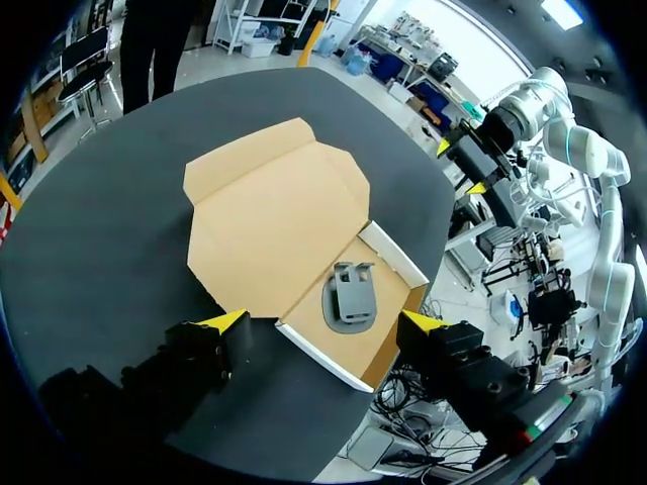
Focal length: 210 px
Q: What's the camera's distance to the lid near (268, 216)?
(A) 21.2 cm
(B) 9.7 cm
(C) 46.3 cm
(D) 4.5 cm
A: A
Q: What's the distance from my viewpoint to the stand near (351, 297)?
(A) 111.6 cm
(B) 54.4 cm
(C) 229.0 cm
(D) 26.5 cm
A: D
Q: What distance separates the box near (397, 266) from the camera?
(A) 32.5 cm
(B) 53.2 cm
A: A
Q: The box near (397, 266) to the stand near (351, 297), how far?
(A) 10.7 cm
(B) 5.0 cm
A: A
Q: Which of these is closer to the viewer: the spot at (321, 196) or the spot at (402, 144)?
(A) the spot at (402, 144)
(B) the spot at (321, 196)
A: B
